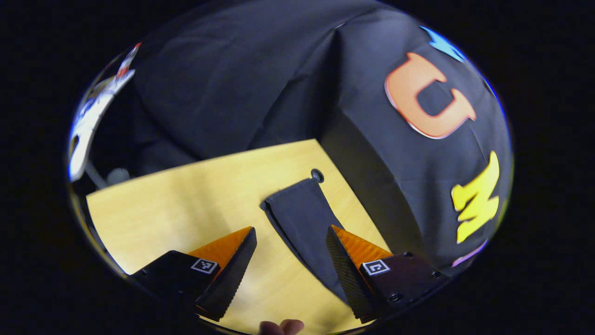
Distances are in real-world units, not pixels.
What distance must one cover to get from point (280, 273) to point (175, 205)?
250 millimetres

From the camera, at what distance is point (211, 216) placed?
9.06 inches

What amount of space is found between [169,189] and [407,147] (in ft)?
1.968

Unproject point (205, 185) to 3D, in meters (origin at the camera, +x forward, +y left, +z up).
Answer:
(0.253, 0.180, -0.034)

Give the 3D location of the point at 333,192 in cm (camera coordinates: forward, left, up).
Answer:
(48.2, -12.3, -8.3)

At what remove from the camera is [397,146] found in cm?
37.0

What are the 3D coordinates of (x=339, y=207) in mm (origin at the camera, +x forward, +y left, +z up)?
(461, -142, -139)

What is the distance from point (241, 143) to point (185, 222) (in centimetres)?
57.9

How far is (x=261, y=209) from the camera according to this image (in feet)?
0.996

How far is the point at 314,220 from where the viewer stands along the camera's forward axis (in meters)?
0.364

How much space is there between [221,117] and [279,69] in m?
0.337

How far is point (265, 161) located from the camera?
15.09 inches

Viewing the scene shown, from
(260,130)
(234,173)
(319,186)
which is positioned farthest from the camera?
(260,130)

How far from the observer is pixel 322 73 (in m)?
0.425

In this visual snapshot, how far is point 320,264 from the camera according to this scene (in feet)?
0.954

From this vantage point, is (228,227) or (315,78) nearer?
(228,227)

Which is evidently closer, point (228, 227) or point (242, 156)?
point (228, 227)

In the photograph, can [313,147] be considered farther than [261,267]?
Yes

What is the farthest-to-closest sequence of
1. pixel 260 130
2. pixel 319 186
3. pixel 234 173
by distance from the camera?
pixel 260 130 > pixel 319 186 > pixel 234 173

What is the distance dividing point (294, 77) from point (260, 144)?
1.356 feet

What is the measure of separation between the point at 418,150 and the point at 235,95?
675 millimetres

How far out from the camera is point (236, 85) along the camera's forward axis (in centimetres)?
43.8

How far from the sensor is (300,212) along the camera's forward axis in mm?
350
